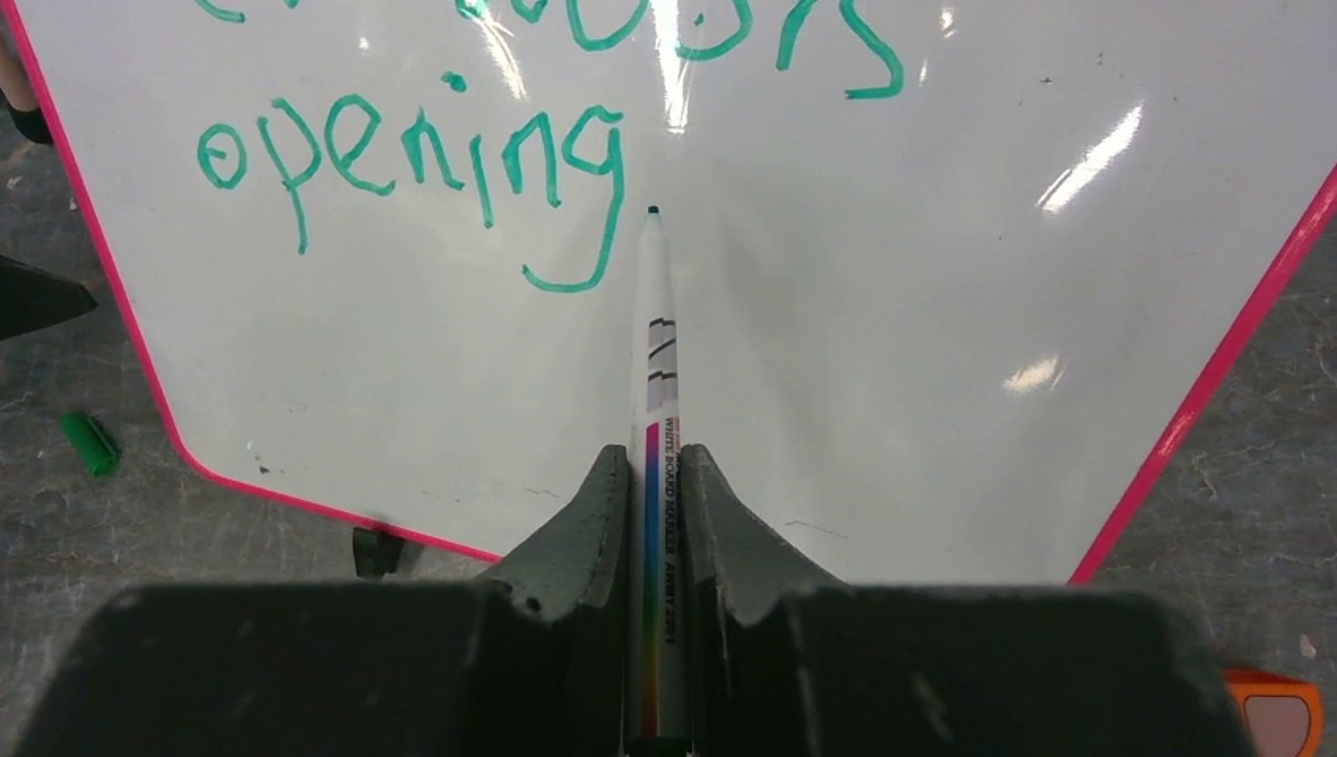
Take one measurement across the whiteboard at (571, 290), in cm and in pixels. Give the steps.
True span ≈ 42.6 cm
Endpoints: (117, 290), (1274, 290)
Apparent span = 1274 - 117 = 1157 px
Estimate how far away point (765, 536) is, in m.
0.10
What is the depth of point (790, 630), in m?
0.04
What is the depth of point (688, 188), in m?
0.21
